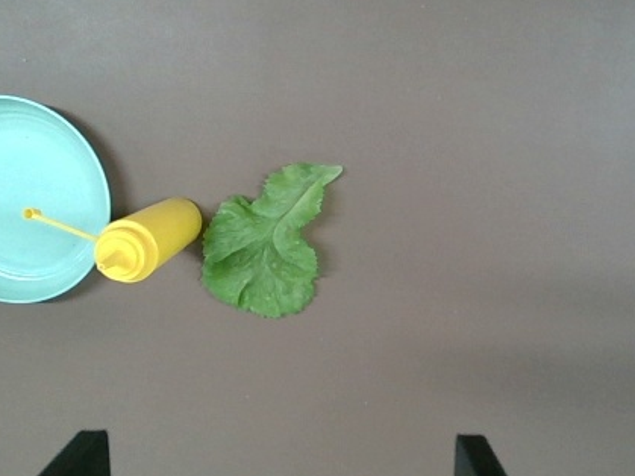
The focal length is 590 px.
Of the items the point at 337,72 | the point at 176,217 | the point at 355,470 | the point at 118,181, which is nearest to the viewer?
the point at 176,217

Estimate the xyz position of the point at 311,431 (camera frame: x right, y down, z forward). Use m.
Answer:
(-0.006, 0.199, 0.603)

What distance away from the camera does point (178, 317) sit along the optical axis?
1.940 ft

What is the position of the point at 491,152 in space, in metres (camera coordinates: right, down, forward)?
(0.161, -0.079, 0.537)

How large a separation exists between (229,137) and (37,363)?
1.027 ft

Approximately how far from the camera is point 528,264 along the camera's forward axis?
0.554 meters

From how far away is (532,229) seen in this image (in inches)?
21.55

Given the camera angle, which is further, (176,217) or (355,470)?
(355,470)

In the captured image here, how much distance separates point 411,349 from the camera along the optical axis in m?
0.579

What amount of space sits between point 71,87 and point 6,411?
34.9 centimetres

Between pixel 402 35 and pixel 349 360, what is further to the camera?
pixel 349 360

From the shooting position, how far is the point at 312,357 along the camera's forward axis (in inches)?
23.15

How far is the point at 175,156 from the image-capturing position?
22.02 inches

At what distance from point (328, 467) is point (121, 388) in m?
0.229

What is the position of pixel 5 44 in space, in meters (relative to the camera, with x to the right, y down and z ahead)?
(-0.294, -0.182, 0.552)

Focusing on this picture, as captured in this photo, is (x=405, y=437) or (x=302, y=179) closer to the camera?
(x=302, y=179)

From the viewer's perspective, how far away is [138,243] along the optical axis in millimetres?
422

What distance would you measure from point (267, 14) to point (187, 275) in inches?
10.17

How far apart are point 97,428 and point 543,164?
1.715 ft

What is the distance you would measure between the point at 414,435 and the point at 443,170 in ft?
0.885

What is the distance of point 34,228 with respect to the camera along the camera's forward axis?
0.578 metres

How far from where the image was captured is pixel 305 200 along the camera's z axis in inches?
21.36

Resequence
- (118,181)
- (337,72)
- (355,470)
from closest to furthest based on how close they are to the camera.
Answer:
1. (337,72)
2. (118,181)
3. (355,470)
